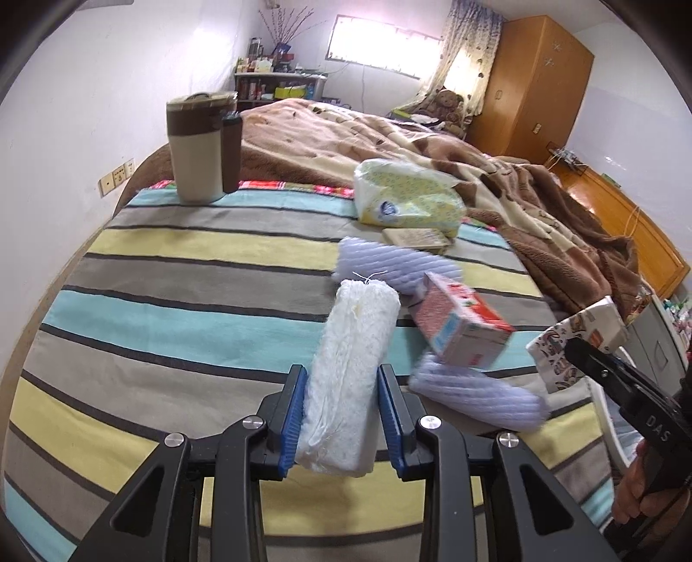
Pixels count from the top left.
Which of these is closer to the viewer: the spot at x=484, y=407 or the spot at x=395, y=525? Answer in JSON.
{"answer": "spot at x=395, y=525"}
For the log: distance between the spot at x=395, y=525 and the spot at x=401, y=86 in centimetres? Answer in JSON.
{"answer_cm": 276.6}
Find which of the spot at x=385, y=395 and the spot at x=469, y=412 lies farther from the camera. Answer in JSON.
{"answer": "spot at x=469, y=412"}
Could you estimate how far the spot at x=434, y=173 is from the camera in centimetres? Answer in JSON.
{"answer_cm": 30.4}
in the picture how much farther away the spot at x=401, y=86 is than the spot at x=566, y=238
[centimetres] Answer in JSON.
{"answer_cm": 112.6}
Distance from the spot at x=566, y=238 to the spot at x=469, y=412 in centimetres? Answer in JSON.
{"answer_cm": 93.6}
